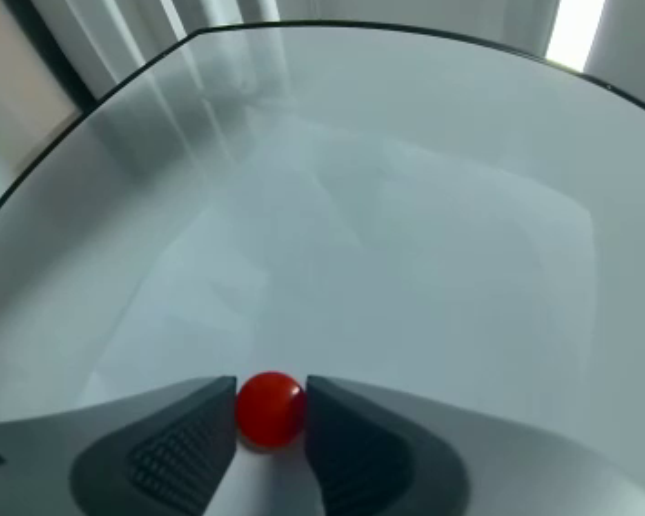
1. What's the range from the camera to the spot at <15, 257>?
15.5 cm
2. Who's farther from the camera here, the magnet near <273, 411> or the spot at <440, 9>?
the spot at <440, 9>
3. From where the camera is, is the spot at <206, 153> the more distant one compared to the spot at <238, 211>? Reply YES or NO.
YES
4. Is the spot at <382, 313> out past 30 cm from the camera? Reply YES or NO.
NO
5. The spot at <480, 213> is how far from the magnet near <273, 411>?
14.0 cm
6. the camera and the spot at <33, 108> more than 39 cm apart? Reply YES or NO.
YES
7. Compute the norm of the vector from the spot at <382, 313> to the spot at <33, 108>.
128.6 cm
